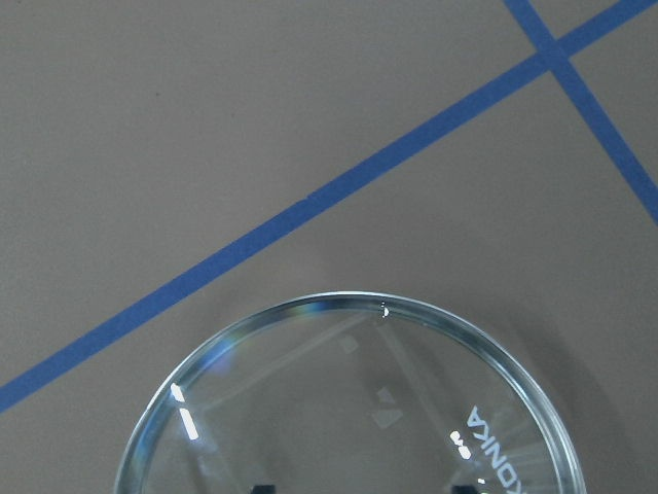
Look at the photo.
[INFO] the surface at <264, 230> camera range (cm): 23.2
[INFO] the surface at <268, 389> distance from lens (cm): 21.6
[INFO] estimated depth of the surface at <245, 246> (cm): 23.2
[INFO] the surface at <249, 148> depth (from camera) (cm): 23.7
